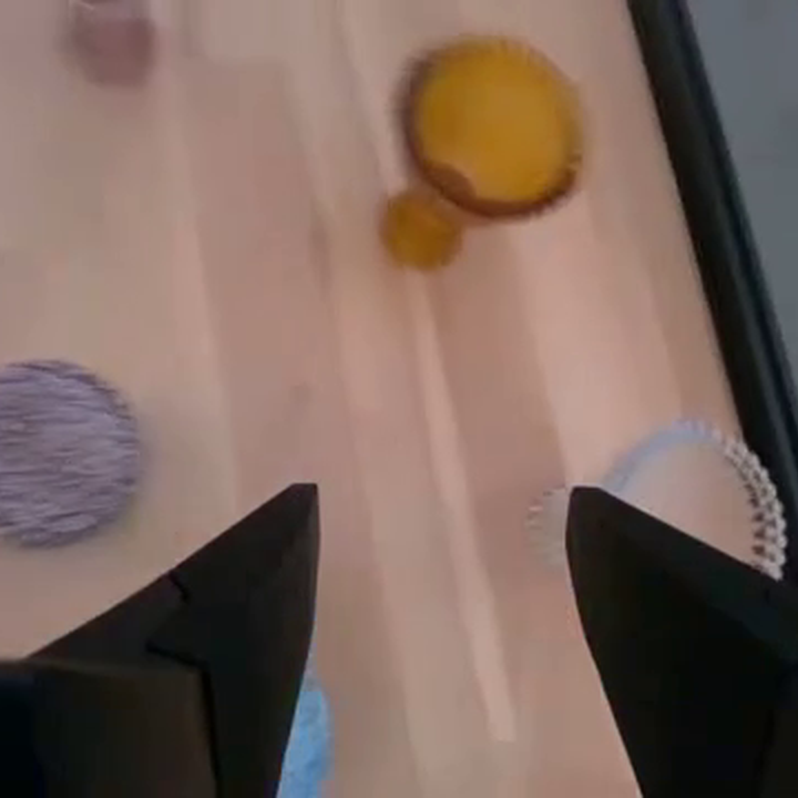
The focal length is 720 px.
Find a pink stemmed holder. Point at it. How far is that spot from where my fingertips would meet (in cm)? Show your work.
Where the fingertips would meet: pixel (455, 519), depth ≈ 10.9 cm
Pink stemmed holder: pixel (118, 67), depth ≈ 30.7 cm
Forward = object depth − fingertip depth = 30.7 − 10.9 = 19.8 cm
Right of the fingertips ≈ -12.5 cm
Down from the fingertips ≈ -16.0 cm
Total distance = √(forward² + right² + down²) = √(19.8² + (-12.5)² + (-16.0)²) = 28.4 cm
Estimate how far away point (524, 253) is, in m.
0.342
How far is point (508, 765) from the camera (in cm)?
29.5
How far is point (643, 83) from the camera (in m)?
0.379
